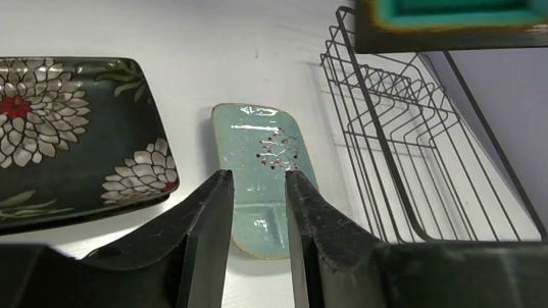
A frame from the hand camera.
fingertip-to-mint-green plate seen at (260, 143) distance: 39.1 centimeters.
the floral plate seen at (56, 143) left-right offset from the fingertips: 21.3 centimeters to the left.
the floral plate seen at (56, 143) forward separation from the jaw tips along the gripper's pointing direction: 16.5 centimeters.
